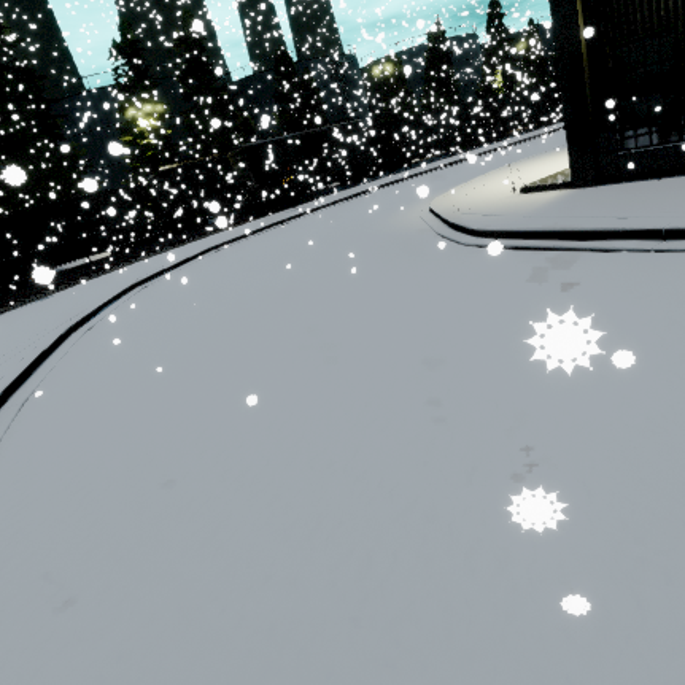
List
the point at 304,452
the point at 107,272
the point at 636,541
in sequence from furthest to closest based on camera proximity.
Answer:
1. the point at 107,272
2. the point at 304,452
3. the point at 636,541

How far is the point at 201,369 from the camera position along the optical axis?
27.4 ft

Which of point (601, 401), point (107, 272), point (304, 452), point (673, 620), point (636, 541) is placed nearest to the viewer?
point (673, 620)

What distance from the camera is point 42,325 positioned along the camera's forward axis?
15.4 metres

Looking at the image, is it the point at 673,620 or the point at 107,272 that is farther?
the point at 107,272

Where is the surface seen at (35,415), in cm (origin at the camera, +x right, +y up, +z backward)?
(-497, -116, -836)

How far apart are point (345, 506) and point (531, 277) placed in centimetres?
572

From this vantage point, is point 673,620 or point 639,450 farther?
point 639,450

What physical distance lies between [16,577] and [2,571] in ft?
0.88

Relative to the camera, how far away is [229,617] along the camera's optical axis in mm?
3436

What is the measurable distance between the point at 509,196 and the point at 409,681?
1480 cm

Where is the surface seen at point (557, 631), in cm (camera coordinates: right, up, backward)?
(113, -152, -275)

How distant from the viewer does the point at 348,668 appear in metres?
2.88

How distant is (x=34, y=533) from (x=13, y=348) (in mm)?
9699

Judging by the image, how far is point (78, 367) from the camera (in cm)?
1051

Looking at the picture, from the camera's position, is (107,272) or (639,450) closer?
(639,450)

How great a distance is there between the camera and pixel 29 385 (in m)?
10.0

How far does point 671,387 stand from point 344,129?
39.3 metres

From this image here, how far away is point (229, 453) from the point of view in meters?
5.47

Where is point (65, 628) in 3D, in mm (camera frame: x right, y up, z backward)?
(-1968, -2023, -3748)

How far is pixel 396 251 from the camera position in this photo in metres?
13.2

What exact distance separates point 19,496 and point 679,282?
332 inches

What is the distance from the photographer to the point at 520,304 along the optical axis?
730 cm
